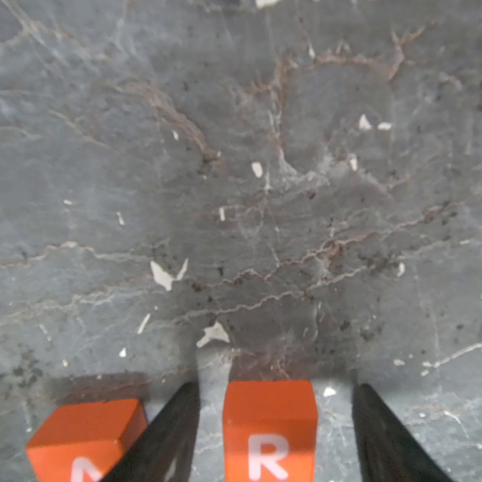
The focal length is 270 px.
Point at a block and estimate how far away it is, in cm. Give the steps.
Position in the image: (271, 410)
Edge pixels: (223, 431), (316, 431)
Span in the image = 316 − 223 = 93 px
Physical span ≈ 2.8 cm
Depth = focal length × physical span / span in the image = 270 × 2.8 / 93 = 8.1 cm
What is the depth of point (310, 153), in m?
0.075
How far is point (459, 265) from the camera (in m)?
0.086
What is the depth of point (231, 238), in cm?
8.1
